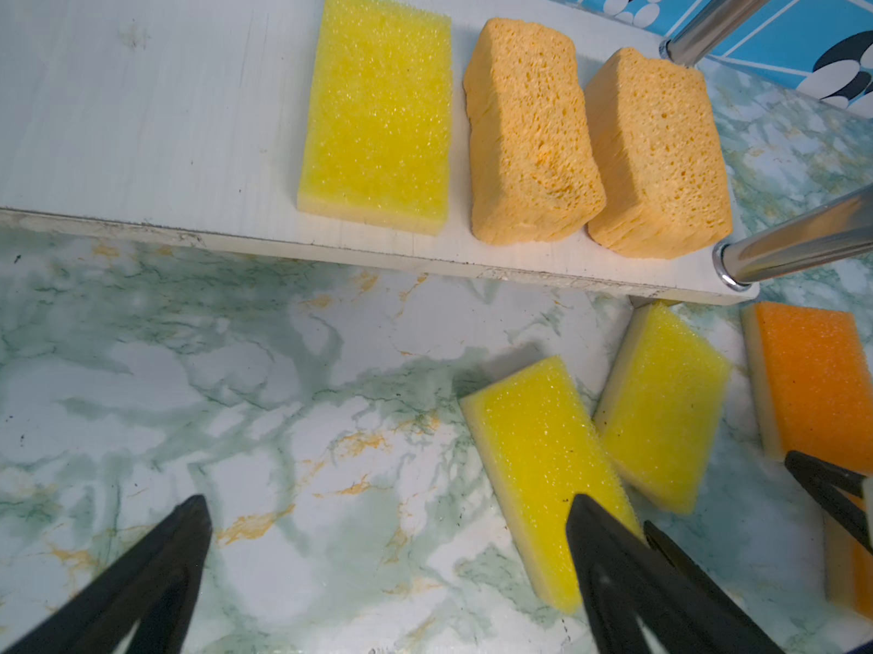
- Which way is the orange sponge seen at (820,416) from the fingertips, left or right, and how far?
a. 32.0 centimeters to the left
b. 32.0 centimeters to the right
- b. 32.0 centimeters to the right
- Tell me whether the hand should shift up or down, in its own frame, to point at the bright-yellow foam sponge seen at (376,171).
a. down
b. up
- b. up
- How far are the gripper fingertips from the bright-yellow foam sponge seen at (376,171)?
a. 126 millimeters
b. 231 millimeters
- a. 126 millimeters
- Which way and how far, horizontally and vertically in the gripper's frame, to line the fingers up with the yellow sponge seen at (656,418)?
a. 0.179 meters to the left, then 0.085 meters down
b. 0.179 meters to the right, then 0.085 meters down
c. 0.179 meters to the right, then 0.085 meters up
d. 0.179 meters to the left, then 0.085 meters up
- b. 0.179 meters to the right, then 0.085 meters down
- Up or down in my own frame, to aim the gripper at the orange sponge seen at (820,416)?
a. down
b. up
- a. down
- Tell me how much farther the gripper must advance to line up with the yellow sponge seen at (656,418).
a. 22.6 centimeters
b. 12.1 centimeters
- b. 12.1 centimeters
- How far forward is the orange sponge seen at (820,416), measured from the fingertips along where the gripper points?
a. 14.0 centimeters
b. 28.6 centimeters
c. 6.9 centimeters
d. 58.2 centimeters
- a. 14.0 centimeters
